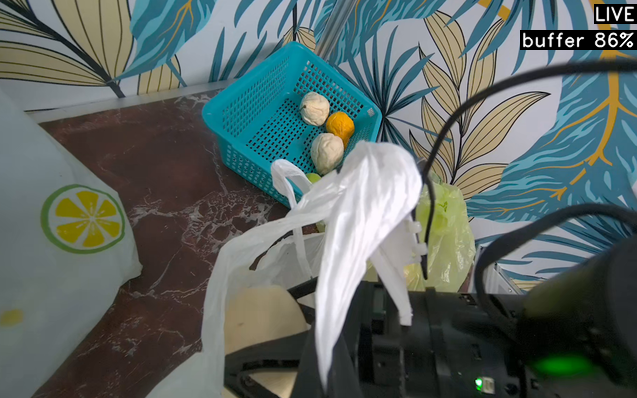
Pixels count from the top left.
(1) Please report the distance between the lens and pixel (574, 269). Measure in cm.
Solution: 9.3
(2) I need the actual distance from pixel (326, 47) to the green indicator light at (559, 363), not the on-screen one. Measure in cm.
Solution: 79.4
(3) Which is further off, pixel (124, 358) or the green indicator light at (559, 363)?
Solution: pixel (124, 358)
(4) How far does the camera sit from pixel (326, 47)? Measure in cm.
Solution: 70.9
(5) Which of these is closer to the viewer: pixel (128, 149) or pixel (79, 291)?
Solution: pixel (79, 291)
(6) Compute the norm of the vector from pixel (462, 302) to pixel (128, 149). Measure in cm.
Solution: 45.1
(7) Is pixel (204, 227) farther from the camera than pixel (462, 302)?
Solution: yep
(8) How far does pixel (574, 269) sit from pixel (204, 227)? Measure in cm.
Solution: 38.5
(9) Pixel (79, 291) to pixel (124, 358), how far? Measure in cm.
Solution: 9.2
